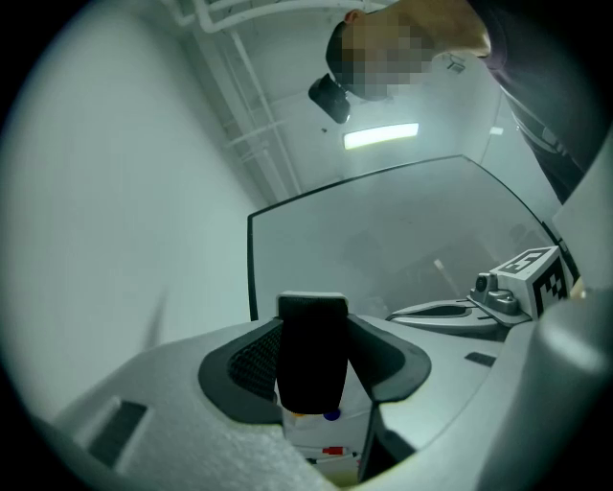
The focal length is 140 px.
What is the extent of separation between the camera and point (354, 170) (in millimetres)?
2632

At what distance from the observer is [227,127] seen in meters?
1.492

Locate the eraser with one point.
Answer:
(310, 358)

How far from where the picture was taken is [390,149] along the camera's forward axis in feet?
7.842

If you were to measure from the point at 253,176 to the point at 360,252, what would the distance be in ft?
7.884

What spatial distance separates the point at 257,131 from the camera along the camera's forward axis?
124.1 centimetres

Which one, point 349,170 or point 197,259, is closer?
point 197,259

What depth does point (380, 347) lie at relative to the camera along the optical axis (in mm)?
54

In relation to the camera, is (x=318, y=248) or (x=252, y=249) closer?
(x=318, y=248)

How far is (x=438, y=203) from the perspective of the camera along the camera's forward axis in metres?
0.362

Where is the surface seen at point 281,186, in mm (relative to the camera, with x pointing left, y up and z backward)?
(422, 879, -2051)

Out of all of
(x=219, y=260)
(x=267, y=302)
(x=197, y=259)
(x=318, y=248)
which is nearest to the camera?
(x=267, y=302)

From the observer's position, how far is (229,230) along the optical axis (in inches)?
38.78

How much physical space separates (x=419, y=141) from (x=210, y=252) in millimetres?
4042

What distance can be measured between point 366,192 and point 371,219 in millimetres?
130

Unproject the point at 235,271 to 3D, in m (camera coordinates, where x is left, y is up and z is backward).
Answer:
(0.479, -0.171, -0.867)

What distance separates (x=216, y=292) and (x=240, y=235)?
62.2cm

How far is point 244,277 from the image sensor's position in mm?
950
